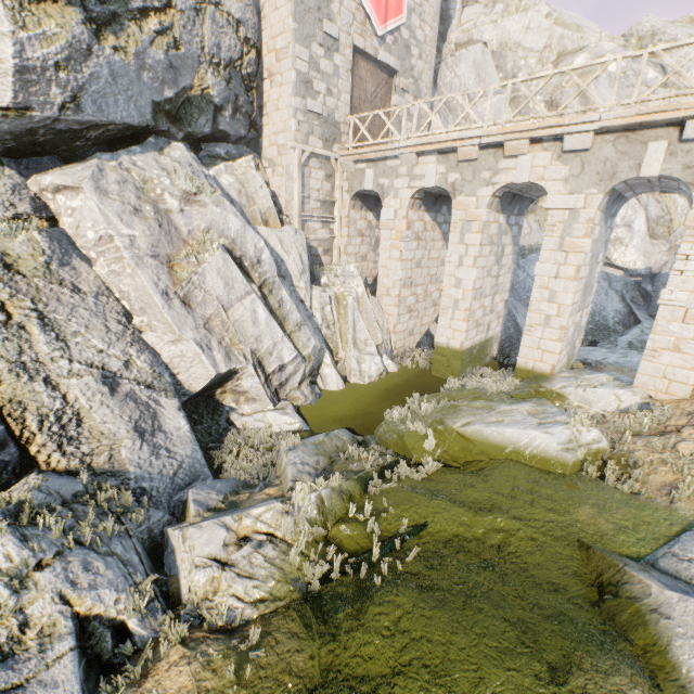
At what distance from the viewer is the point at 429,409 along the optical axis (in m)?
9.12

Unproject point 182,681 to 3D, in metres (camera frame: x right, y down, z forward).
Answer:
(-1.95, 3.97, 4.12)

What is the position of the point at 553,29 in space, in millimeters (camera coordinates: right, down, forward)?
(13506, -20738, 22688)

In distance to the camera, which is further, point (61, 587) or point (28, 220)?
point (28, 220)

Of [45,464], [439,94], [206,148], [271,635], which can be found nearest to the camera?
[271,635]

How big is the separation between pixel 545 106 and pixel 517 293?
13953 millimetres

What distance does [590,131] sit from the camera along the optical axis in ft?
29.1

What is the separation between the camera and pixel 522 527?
18.2 feet

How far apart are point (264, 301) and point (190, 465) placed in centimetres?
491

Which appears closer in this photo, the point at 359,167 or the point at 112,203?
the point at 112,203

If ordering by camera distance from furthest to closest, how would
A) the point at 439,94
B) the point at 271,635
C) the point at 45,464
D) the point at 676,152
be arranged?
the point at 439,94 > the point at 676,152 > the point at 45,464 > the point at 271,635

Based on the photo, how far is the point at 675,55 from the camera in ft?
72.0

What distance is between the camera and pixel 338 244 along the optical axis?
1556cm

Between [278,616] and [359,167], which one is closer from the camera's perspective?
[278,616]

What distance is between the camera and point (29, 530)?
188 inches

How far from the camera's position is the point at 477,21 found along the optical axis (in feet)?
72.2

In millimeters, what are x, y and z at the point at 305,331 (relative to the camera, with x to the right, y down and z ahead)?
(-1375, -518, 11430)

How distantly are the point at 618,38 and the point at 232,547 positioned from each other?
37648mm

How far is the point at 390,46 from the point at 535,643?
19971 mm

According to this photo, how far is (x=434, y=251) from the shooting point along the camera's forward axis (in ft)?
50.2

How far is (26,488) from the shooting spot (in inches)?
208

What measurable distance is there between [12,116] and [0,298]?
381 cm

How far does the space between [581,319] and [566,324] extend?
2.51 meters
